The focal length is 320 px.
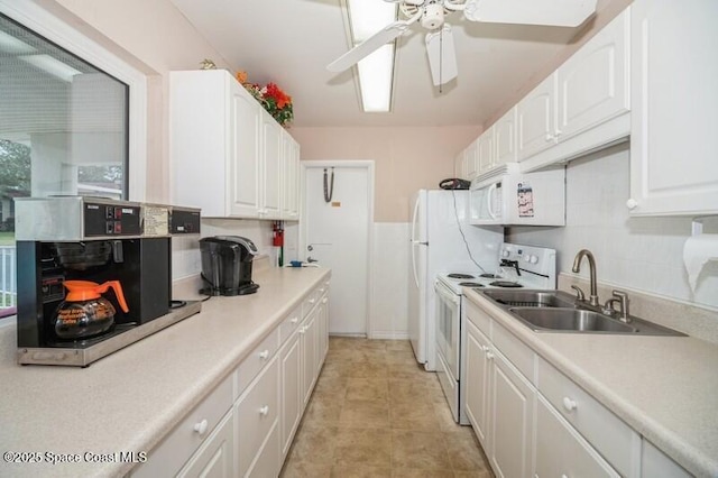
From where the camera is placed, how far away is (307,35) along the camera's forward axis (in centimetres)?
199

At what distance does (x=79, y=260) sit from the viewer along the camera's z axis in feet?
3.28

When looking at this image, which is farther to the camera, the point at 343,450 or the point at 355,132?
the point at 355,132

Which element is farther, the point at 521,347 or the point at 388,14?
the point at 388,14

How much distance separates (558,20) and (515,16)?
0.63ft

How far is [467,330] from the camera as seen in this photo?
2053 mm

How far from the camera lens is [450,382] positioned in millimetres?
2314

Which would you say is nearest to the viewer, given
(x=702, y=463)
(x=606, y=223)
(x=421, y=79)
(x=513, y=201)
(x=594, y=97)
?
(x=702, y=463)

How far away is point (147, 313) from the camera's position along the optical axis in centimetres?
116

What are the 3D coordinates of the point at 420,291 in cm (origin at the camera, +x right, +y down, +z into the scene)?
(56, 48, 293)

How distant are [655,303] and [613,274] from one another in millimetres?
309

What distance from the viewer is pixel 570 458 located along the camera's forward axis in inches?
39.0

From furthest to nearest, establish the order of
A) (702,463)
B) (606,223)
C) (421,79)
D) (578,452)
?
(421,79)
(606,223)
(578,452)
(702,463)

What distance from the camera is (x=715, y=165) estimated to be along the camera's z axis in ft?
2.71

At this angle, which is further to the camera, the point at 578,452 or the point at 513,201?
the point at 513,201

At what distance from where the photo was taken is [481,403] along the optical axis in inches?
69.4

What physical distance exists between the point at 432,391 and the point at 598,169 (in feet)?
6.34

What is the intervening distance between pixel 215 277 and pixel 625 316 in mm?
2057

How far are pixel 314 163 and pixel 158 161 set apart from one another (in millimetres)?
2142

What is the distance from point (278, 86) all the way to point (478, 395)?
269 cm

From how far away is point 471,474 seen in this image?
1702mm

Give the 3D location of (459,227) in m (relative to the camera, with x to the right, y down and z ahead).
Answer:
(0.90, -0.11, 2.85)

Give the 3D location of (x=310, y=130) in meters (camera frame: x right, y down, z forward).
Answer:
(-0.56, -1.25, 3.69)
